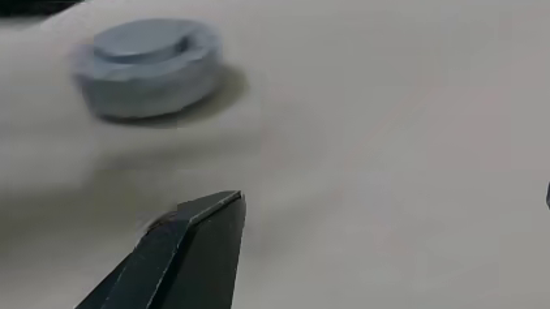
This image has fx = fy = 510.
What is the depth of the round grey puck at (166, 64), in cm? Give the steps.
Physical span ≈ 8.6 cm
Endpoints: (74, 80), (222, 56)
Apparent span = sqrt((222 - 74)^2 + (80 - 56)^2) = 150 px
Depth = focal length * physical span / apparent span = 510 * 8.6 / 150 = 29.2 cm
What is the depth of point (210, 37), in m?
0.318
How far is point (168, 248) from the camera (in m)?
0.071
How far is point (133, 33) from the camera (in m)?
0.311
